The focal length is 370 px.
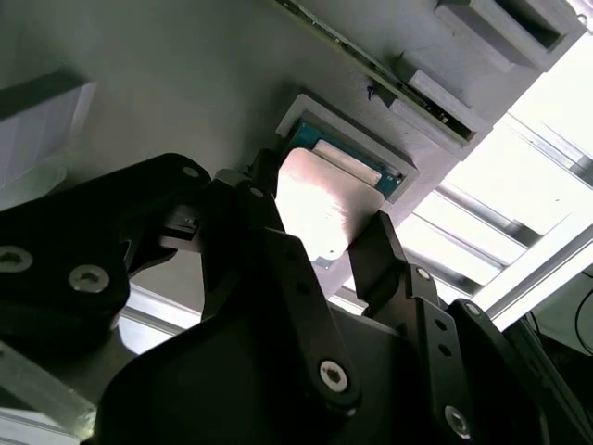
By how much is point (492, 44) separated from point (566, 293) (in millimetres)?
1302

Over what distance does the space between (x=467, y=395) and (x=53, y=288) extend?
79mm

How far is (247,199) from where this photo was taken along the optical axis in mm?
109

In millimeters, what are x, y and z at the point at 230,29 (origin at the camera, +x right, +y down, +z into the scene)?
(-23, -69, 131)

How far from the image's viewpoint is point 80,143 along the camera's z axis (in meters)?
0.155

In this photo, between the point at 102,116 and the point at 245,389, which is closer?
the point at 245,389

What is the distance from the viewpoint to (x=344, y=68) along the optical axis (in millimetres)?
137

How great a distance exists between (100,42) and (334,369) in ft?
0.457

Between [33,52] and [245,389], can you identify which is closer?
[245,389]

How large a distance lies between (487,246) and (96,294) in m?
0.185

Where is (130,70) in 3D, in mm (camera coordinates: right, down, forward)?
(-63, -57, 139)

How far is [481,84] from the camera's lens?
0.462 feet

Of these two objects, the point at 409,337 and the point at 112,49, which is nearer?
the point at 409,337

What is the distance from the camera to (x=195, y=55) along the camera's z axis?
136mm

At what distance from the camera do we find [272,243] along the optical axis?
0.089 m

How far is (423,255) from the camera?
0.637 feet

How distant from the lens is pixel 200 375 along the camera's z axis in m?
0.060

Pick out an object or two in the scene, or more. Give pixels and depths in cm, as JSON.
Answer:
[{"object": "cpu", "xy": [329, 198], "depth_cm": 14.2}]
